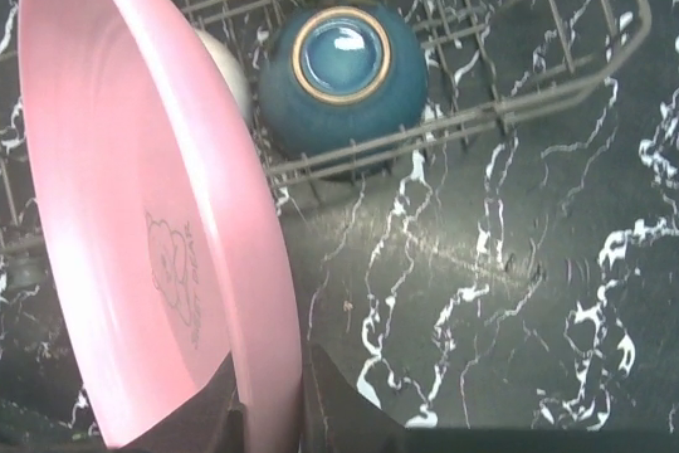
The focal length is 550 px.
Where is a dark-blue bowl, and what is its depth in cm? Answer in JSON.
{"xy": [342, 73], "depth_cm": 33.6}
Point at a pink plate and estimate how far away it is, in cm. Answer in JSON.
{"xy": [169, 259], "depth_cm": 19.8}
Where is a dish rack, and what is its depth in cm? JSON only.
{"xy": [509, 82], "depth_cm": 39.9}
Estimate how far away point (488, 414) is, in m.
0.396
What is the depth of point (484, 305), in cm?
39.8
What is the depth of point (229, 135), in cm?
10.1
